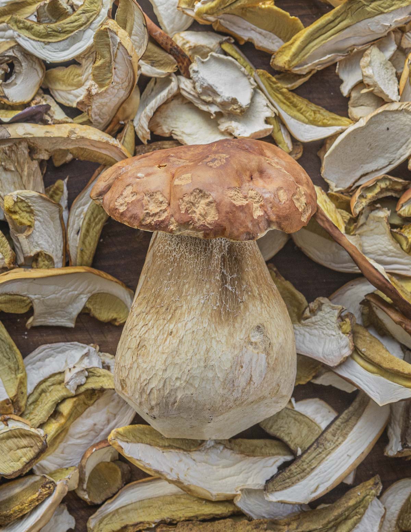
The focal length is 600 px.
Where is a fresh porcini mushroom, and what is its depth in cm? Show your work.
Pixel: (208, 283)
Endpoints: (203, 439), (214, 143)
Size in the image = sqrt((214 - 203)^2 + (439 - 143)^2) = 296 px
Real size: about 13.6 cm
Distance = focal length * real size / size in the image = 600 * 13.6 / 296 = 27.6 cm
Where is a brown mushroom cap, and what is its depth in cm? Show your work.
Pixel: (210, 190)
Endpoints: (92, 190), (313, 191)
Size in the image = sqrt((313 - 92)^2 + (191 - 190)^2) = 221 px
Real size: about 9.3 cm
Distance = focal length * real size / size in the image = 600 * 9.3 / 221 = 25.2 cm
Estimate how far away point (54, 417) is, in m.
0.334
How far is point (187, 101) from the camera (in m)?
0.341
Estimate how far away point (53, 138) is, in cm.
30.5
